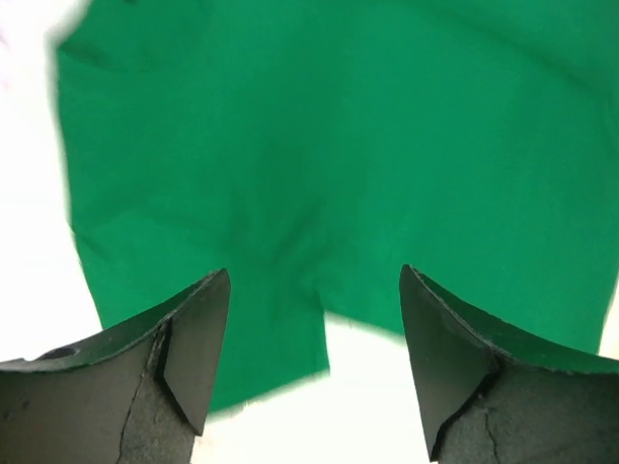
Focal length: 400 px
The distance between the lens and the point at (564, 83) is 41.5 cm.
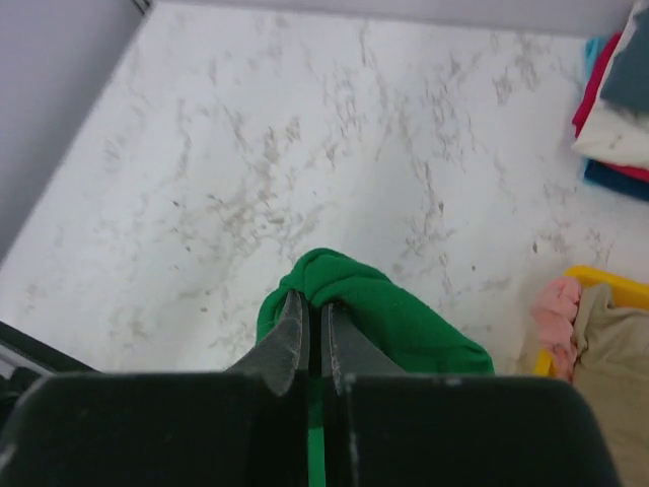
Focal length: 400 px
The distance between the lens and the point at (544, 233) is 50.2 cm.
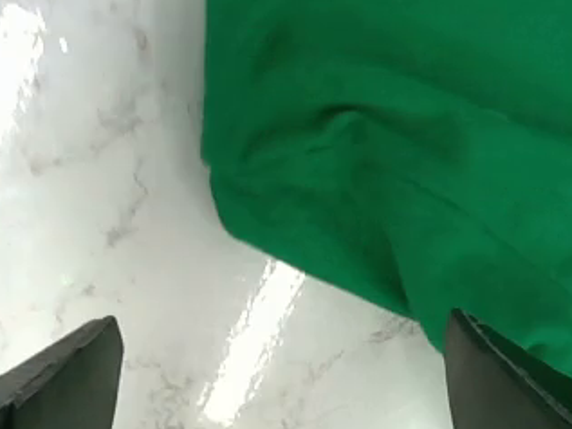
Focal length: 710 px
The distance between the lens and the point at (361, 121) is 22.3 cm.
